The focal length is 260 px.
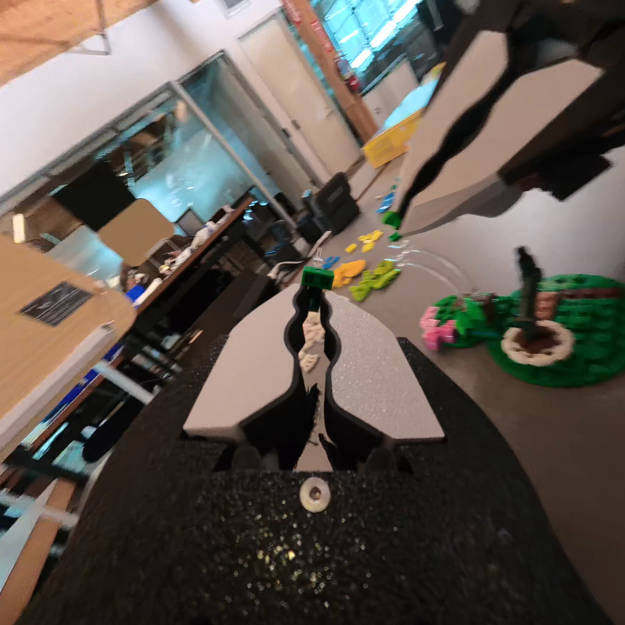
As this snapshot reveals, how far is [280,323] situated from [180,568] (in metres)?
0.070

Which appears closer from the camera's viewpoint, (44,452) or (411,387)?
(411,387)

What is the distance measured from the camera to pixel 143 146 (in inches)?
133.00

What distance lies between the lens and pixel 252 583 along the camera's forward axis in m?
0.039

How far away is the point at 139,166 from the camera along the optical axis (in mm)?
3377

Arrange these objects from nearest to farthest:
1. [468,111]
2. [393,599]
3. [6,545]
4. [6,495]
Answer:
[393,599], [468,111], [6,495], [6,545]

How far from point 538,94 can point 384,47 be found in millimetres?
6008

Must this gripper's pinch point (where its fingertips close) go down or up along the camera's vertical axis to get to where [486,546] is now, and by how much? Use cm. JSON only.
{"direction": "down", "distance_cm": 4.9}

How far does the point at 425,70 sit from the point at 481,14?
5588 millimetres

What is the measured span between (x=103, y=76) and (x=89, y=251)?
1.967m

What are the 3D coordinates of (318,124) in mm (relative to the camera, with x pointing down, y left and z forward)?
(-3250, -104, 4526)

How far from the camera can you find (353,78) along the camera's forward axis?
309.8 centimetres

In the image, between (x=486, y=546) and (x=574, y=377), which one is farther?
(x=574, y=377)

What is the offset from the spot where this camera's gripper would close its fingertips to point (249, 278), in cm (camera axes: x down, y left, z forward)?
(-6.6, 14.3, 45.0)

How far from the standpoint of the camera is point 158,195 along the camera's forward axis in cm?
347.7

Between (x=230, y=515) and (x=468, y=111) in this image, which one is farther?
(x=468, y=111)

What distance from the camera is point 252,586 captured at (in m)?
0.039

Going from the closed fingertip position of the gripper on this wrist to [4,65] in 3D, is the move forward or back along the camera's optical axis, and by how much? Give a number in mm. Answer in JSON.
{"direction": "forward", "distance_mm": 2382}

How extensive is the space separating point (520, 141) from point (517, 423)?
134mm

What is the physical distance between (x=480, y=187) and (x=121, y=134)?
4.475 m

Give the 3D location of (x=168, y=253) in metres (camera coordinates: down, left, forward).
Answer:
(-0.361, 0.878, 1.602)

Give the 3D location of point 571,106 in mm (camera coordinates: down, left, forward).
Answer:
(-78, -99, 100)

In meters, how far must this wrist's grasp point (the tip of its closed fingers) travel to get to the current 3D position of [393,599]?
0.118

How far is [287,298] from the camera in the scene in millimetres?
115

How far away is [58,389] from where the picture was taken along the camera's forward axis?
27.5 cm

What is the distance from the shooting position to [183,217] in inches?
97.64

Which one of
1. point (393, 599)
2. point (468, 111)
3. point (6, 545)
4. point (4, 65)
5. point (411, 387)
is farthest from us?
point (4, 65)
